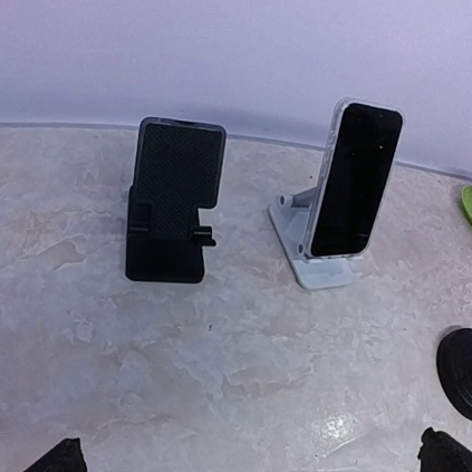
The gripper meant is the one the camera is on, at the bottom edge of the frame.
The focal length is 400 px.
**How far ahead of your fingertips is the phone, counting only the way the gripper faces? Measure in meters.**
about 0.27 metres

**left/right distance from the fingertips to the phone
Measure in meters.**
right by 0.09 metres

**From fingertips to the white stand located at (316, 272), what's the distance? Measure in meters.**
about 0.31 metres

